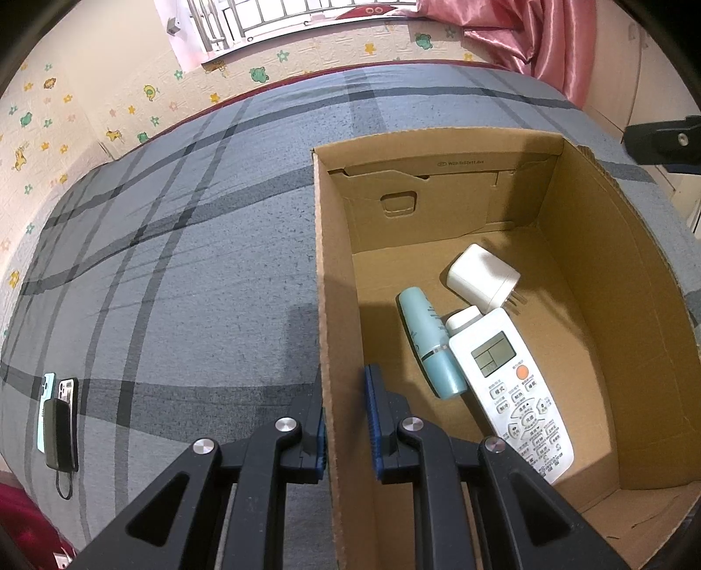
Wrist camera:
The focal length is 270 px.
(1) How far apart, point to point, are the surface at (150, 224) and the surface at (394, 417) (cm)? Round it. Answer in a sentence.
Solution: The distance separating the surface at (150, 224) and the surface at (394, 417) is roughly 51 centimeters.
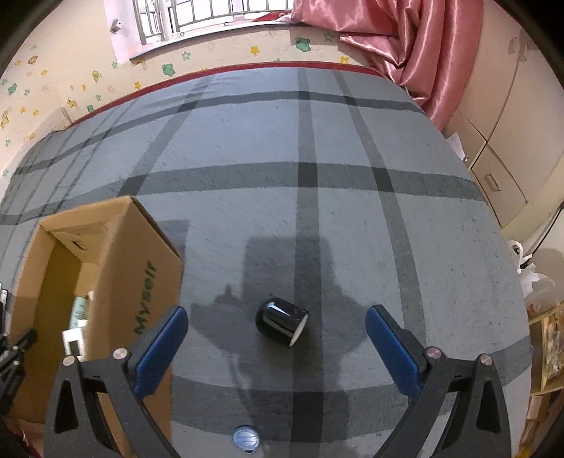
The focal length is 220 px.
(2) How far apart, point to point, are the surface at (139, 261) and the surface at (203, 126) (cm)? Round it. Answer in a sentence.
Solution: The distance separating the surface at (139, 261) and the surface at (203, 126) is roughly 36 centimeters.
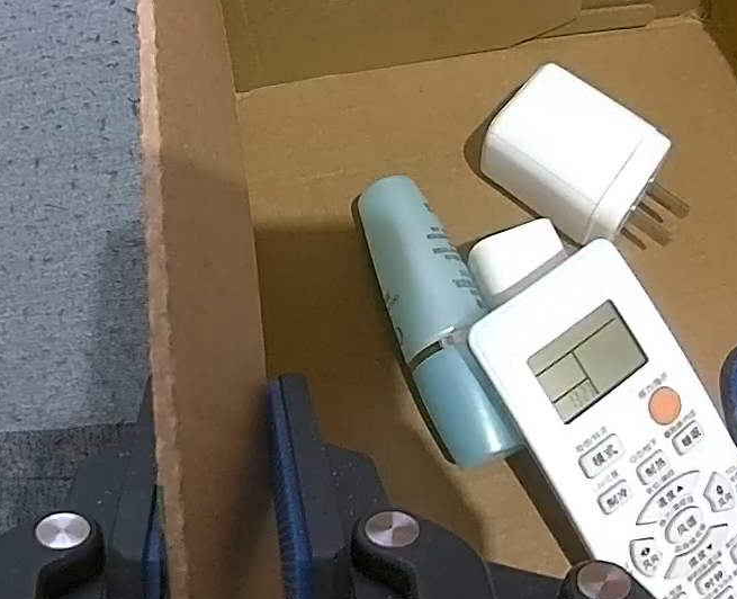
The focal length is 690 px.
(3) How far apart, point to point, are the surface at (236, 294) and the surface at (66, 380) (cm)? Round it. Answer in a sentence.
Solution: The distance separating the surface at (236, 294) and the surface at (66, 380) is roughly 10 centimeters.
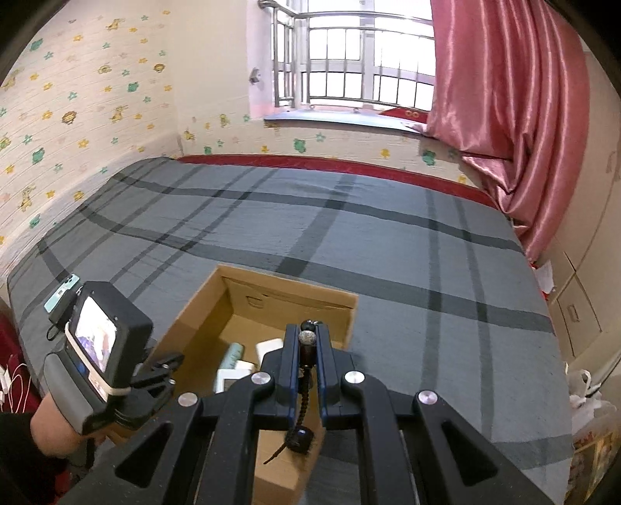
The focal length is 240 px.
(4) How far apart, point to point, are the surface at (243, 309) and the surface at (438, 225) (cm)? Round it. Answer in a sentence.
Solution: The distance separating the surface at (243, 309) and the surface at (438, 225) is roughly 59 centimeters.
